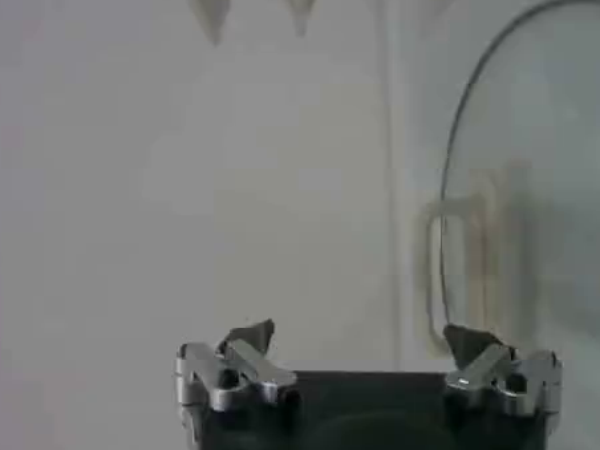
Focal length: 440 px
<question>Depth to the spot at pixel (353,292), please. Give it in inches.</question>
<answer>24 inches from the camera.</answer>
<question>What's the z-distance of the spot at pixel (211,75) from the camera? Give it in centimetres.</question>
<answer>It's 60 centimetres away.</answer>
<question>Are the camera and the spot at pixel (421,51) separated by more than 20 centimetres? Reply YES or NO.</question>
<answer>YES</answer>
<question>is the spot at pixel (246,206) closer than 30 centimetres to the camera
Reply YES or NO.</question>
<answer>NO</answer>
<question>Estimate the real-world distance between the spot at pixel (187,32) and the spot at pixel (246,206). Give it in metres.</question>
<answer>About 0.24 metres.</answer>
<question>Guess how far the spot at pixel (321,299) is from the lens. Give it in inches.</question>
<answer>Looks like 24 inches.</answer>
